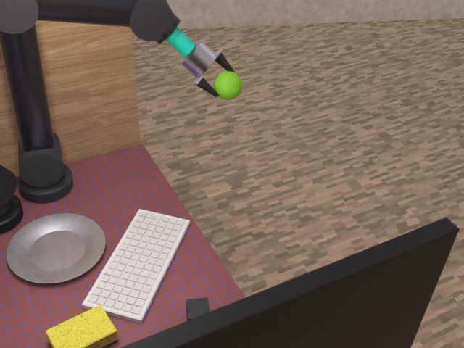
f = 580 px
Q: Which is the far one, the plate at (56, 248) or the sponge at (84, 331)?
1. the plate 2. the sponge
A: 1. the plate
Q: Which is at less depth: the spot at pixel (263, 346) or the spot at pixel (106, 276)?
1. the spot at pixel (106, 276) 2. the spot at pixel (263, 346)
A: 2. the spot at pixel (263, 346)
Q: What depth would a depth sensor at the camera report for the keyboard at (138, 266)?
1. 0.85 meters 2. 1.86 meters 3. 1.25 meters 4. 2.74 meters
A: 3. 1.25 meters
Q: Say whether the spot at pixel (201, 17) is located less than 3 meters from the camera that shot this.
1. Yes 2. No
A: 2. No
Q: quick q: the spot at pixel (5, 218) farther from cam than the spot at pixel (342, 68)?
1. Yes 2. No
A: 2. No
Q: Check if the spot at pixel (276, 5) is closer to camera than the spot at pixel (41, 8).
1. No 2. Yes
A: 1. No
